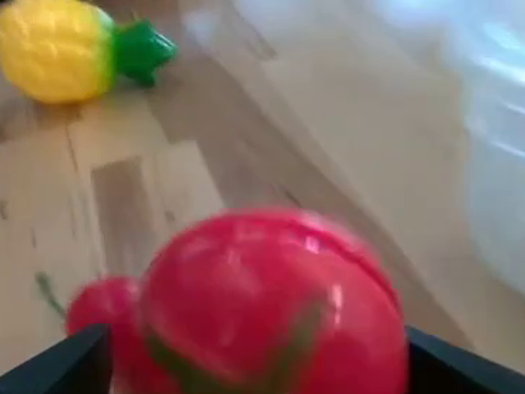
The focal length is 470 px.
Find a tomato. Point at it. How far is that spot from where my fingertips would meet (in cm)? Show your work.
Where the fingertips would meet: at (247, 339), depth ≈ 10.9 cm
Tomato: at (264, 276), depth ≈ 8.1 cm
Forward = object depth − fingertip depth = 8.1 − 10.9 = -2.8 cm
Right of the fingertips ≈ 0.0 cm
Down from the fingertips ≈ -1.6 cm
Total distance = √(forward² + right² + down²) = √((-2.8)² + 0.0² + (-1.6)²) = 3.2 cm
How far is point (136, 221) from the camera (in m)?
0.167
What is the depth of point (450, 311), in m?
0.126
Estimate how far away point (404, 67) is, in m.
0.209
